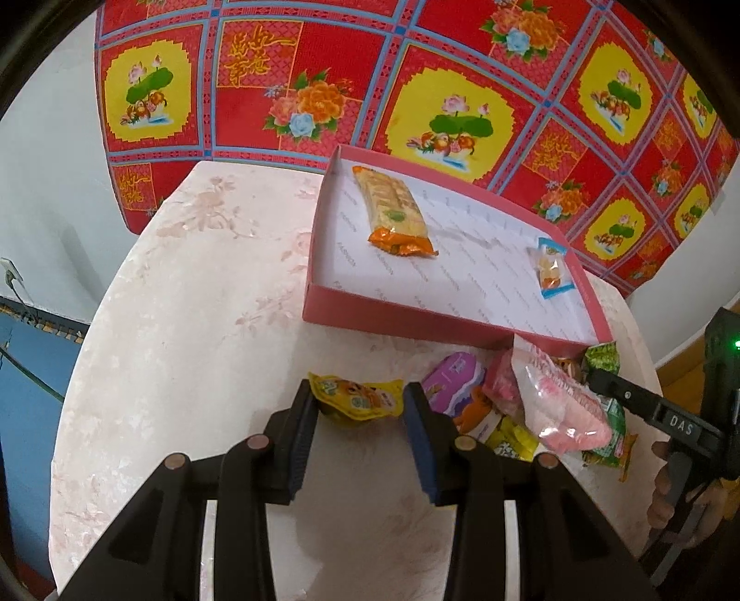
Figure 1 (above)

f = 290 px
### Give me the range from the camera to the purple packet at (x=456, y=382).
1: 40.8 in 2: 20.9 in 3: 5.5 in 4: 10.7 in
3

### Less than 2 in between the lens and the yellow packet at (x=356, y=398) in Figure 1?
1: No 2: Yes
1

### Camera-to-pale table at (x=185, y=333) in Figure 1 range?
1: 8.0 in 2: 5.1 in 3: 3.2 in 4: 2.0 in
2

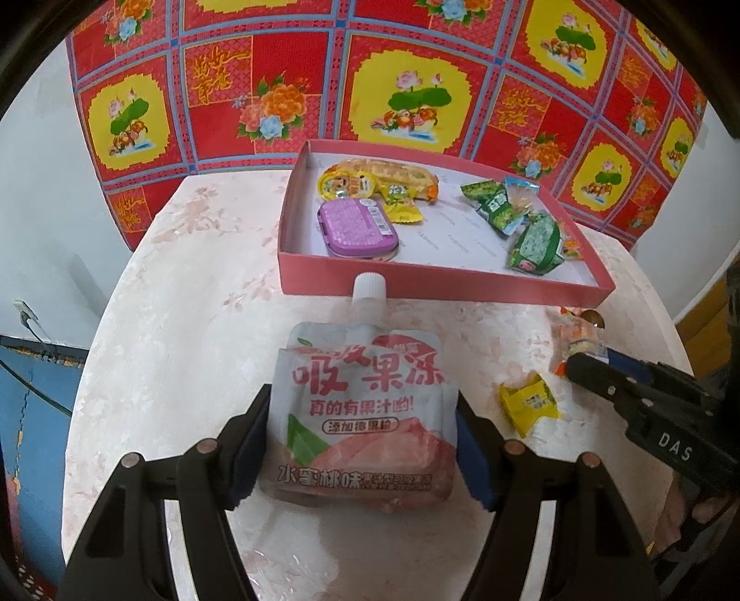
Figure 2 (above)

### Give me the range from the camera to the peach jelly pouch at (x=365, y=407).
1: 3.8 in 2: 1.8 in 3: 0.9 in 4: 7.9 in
1

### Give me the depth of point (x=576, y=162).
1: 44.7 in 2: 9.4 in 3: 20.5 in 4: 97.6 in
2

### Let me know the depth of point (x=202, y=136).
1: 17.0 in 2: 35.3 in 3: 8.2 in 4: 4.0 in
3

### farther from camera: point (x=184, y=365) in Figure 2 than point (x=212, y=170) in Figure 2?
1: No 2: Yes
1

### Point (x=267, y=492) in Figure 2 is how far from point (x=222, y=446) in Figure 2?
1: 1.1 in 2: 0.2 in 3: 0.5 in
1

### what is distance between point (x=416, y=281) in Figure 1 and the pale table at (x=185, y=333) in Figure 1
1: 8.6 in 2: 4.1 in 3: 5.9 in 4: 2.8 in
3

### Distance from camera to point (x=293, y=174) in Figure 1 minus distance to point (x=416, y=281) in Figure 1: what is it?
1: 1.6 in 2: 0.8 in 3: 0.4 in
1

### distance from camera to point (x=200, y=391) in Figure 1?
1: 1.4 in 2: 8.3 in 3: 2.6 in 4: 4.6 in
4

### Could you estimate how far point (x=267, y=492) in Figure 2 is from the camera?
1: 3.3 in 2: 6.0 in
1

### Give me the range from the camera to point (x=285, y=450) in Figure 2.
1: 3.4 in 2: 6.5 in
1

